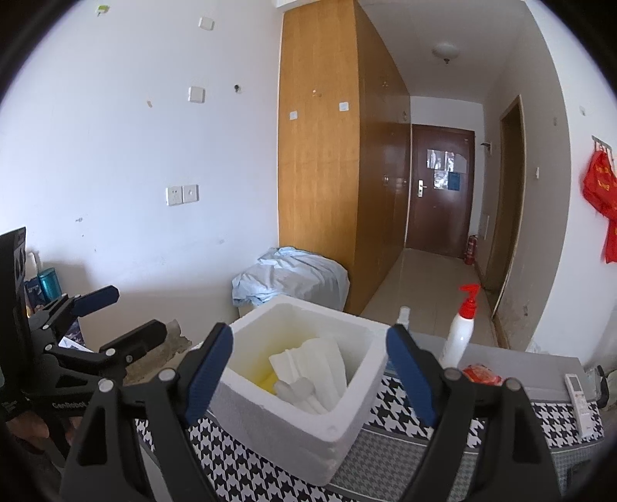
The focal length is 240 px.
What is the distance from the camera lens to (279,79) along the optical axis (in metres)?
1.309

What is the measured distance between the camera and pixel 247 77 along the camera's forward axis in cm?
108.8

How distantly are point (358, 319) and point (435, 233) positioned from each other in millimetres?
3666

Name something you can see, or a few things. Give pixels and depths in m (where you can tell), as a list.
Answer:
- remote (579,402)
- orange packet (482,373): 0.321 m
- white foam box (305,432): 0.146 m
- small spray bottle (403,315): 0.375 m

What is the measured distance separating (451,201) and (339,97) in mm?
2772

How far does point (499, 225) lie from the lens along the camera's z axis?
1.953 metres

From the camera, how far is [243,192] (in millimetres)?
1344

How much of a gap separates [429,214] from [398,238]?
84.9cm

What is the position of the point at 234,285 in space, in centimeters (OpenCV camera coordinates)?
(-43.6, 13.1, 134.0)

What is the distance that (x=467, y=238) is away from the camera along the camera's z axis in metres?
3.092

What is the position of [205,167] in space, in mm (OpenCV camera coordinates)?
(-534, -490, 1067)

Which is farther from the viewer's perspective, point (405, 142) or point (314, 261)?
point (405, 142)

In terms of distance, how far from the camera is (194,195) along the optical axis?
105.7cm

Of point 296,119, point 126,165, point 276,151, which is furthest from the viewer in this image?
point 276,151

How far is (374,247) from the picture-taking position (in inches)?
74.28

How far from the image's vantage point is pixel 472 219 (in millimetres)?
2974

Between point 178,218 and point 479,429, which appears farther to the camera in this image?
point 178,218

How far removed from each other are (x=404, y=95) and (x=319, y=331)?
3347 millimetres
